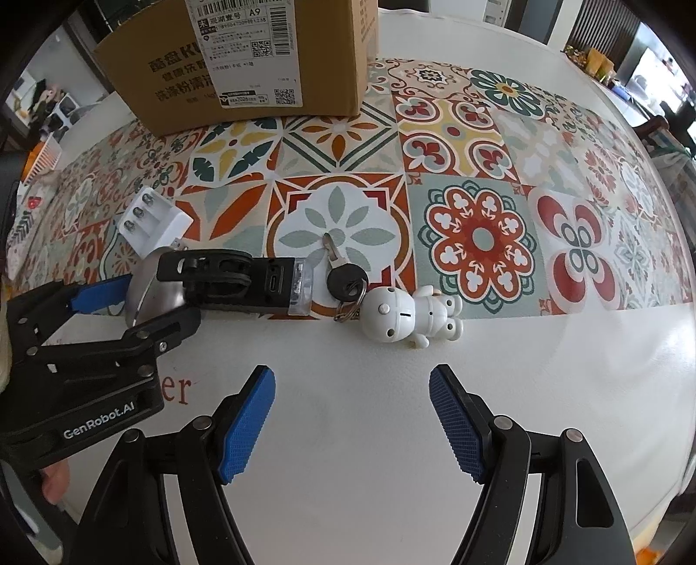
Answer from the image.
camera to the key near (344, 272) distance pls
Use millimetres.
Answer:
147 millimeters
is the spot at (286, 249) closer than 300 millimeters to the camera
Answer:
yes
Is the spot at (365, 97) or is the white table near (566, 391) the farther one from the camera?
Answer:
the spot at (365, 97)
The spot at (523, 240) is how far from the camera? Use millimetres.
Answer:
151 millimeters
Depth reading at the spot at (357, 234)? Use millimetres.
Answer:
157 millimeters
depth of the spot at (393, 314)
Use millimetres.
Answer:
116 millimeters
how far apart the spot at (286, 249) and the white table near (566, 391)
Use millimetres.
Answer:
204 millimeters
